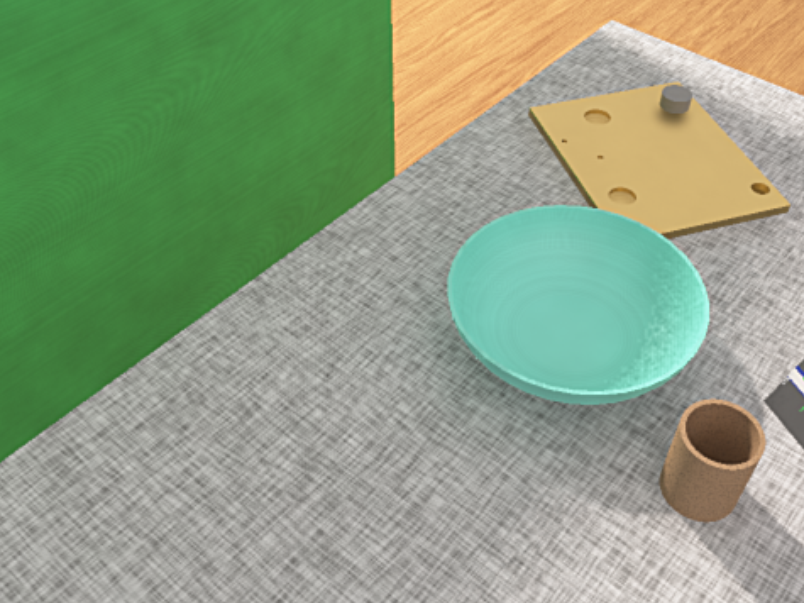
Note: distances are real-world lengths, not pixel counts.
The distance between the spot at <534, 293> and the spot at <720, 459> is 19.0 cm.
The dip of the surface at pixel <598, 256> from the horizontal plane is 41 degrees.
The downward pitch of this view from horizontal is 47 degrees.
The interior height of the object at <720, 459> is 5.8 cm.
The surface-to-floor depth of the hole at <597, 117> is 0.5 cm.
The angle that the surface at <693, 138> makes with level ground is 0 degrees.
